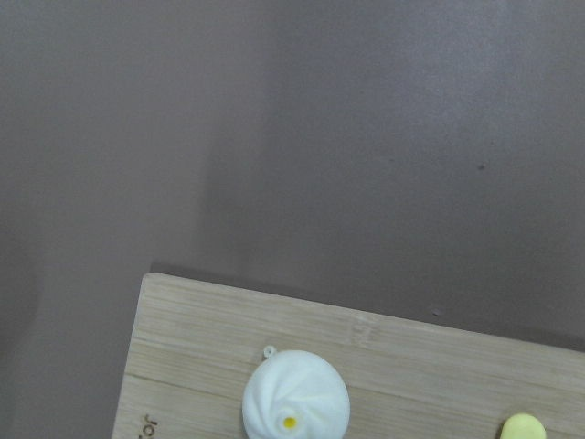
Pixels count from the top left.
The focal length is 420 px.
Is point (423, 198) or point (97, 98) the nearer one? point (423, 198)
Is point (84, 72) or point (333, 293) the nearer one? point (333, 293)
how far away is point (110, 326) from the camera in this shot
[cm] Leave out the unit. 29.5
In this picture, how far from the camera is point (213, 86) (cm)? Leave out the unit. 30.1
Work out how far point (139, 65) is from the camera's viewpoint. [cm] Leave out the unit. 31.1
